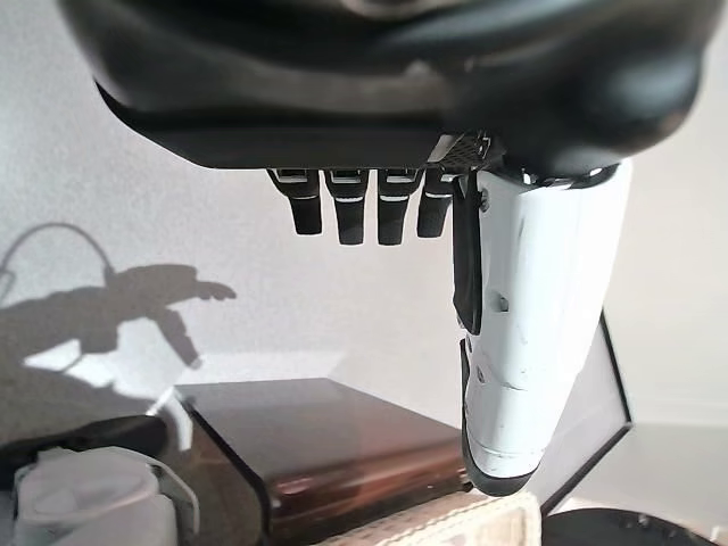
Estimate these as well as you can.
The point at 226,334 is how far from the camera?
That's 24.3 in.
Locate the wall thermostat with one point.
I don't see the wall thermostat anywhere in the frame.
Find a dark brown stand and give the pixel.
331,445
